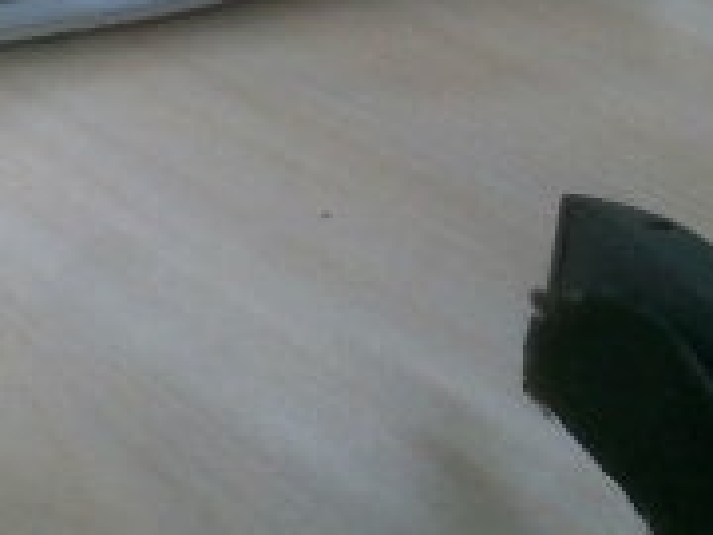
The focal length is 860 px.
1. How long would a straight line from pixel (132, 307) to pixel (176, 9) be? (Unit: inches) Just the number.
2.2
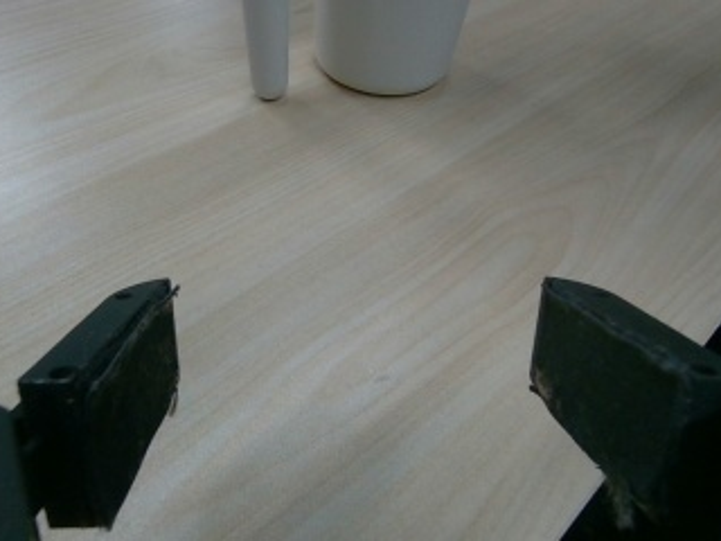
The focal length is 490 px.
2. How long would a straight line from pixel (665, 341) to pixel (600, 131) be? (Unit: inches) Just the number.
7.7
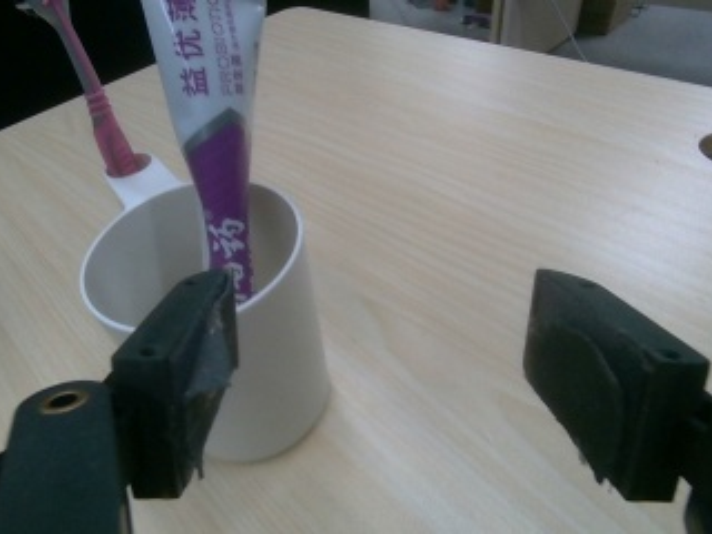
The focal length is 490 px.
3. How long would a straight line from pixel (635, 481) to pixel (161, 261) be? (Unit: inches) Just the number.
6.9
